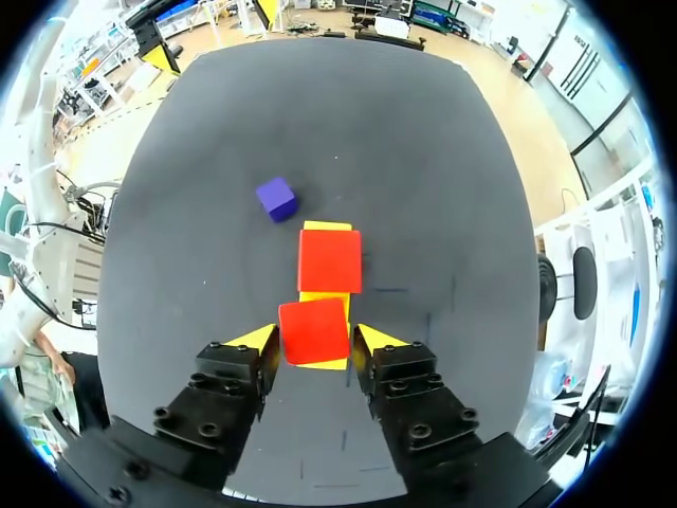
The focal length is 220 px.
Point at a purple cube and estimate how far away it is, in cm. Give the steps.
Pixel: (276, 196)
Endpoints: (264, 208), (291, 191)
Size in the image = √((291 - 264)² + (208 - 191)²) = 32 px
Actual size ≈ 3.1 cm
Distance = focal length × actual size / size in the image = 220 × 3.1 / 32 = 21.3 cm
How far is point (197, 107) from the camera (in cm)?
28.5
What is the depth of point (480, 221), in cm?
23.5
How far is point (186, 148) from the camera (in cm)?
26.2
